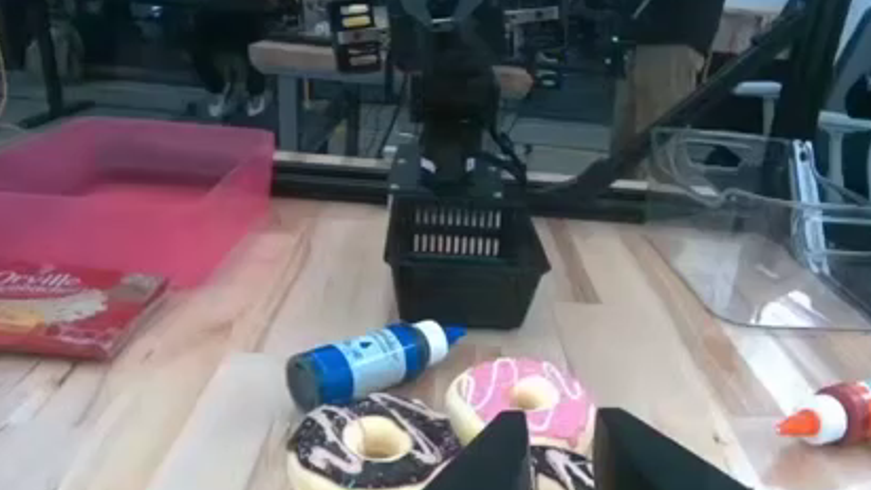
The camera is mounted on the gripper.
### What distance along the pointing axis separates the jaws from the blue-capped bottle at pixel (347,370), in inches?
9.7 inches

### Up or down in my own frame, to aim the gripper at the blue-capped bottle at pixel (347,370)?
Down

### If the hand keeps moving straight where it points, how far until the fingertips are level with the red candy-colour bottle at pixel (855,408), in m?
0.261 meters

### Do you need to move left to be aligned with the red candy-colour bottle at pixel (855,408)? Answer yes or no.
No

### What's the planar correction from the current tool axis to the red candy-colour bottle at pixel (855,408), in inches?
7.6 inches to the right; 5.2 inches down

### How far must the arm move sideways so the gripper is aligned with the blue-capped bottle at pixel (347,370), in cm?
9.8 centimeters to the left

